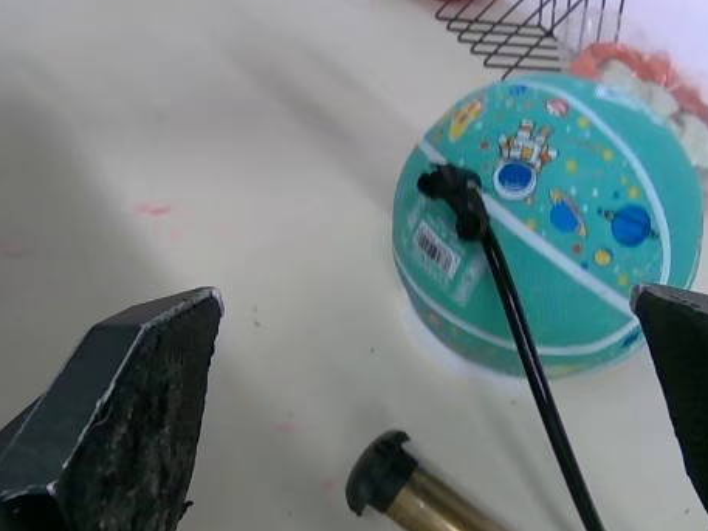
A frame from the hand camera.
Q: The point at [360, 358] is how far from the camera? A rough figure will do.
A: Approximately 14 in
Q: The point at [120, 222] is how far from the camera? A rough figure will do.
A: Approximately 15 in
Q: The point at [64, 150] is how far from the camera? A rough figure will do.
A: Approximately 16 in
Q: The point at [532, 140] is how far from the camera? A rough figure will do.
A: Approximately 12 in
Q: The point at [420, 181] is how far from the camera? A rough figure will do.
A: Approximately 13 in
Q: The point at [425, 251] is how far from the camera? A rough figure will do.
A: Approximately 13 in
